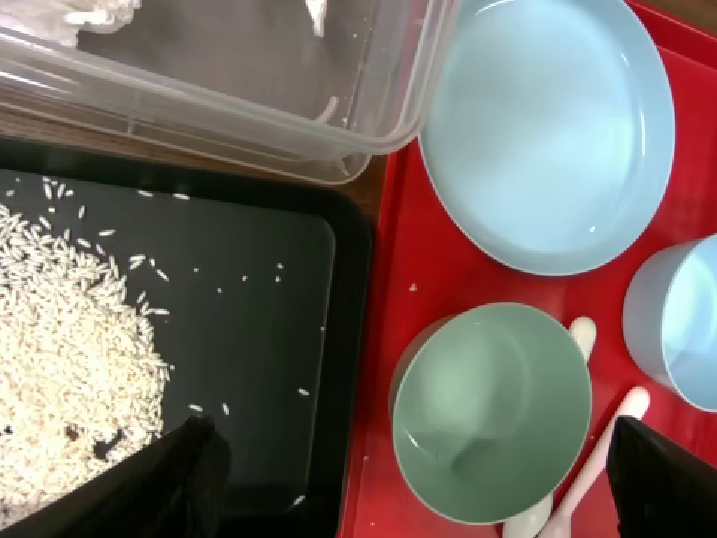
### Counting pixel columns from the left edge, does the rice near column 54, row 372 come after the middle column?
no

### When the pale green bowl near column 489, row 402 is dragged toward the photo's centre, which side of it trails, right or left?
right

